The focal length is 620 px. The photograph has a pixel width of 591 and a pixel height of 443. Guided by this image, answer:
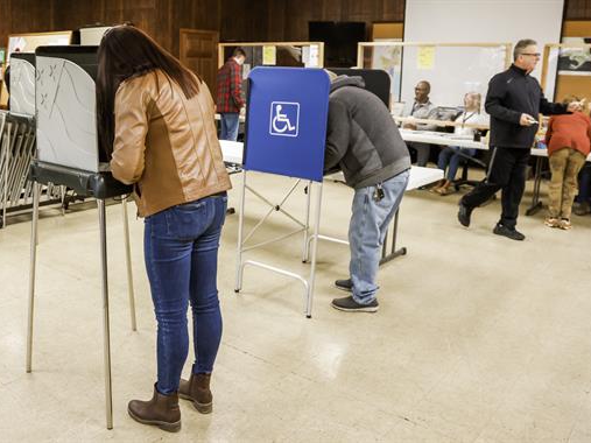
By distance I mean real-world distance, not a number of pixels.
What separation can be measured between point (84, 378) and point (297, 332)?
105 cm

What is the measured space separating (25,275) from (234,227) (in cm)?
174

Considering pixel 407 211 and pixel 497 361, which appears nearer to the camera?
pixel 497 361

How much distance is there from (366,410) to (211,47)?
806cm

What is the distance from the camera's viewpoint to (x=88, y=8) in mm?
9510

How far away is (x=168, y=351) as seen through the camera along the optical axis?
209cm

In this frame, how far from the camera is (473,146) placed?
6.23m

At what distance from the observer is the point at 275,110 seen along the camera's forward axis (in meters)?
3.26

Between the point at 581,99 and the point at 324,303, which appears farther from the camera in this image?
the point at 581,99

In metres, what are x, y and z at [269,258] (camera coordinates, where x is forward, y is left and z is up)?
(4.29, 0.18, -0.26)

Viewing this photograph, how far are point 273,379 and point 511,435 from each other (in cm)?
96

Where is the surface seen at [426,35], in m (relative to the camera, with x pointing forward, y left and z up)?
(8.61, -1.82, 2.59)

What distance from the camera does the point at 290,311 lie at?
3.38 metres

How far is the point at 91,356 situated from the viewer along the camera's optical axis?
2.77m

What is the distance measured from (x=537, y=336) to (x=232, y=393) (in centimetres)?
165

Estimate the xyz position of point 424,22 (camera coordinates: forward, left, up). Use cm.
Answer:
(860, -180, 277)

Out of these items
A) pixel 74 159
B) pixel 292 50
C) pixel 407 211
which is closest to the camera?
pixel 74 159

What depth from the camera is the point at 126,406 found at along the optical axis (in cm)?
238

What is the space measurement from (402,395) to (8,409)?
154 cm

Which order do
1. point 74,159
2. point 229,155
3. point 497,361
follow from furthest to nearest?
point 229,155 → point 497,361 → point 74,159

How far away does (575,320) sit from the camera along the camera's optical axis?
11.2ft

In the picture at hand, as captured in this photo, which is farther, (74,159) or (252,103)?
(252,103)

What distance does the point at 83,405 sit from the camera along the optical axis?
2367mm
